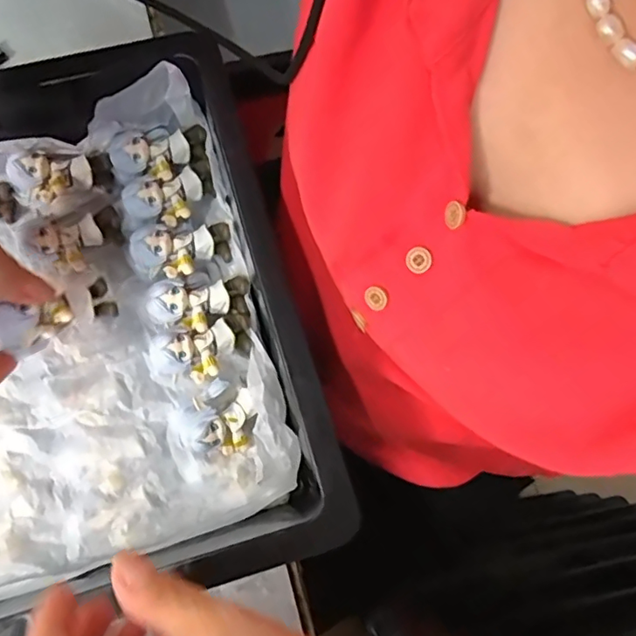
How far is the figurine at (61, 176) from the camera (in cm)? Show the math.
Edges: (4, 182), (91, 165)
True span ≈ 5.9 cm
Span in the image = √((91 - 4)² + (182 - 165)²) = 89 px
Focal length ≈ 540 px
Depth = focal length × true span / span in the image = 540 × 5.9 / 89 = 35.8 cm
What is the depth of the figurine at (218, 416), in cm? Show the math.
Edges: (170, 416), (256, 416)
True span ≈ 5.1 cm
Span in the image = 256 - 170 = 86 px
Depth = focal length × true span / span in the image = 540 × 5.1 / 86 = 32.0 cm
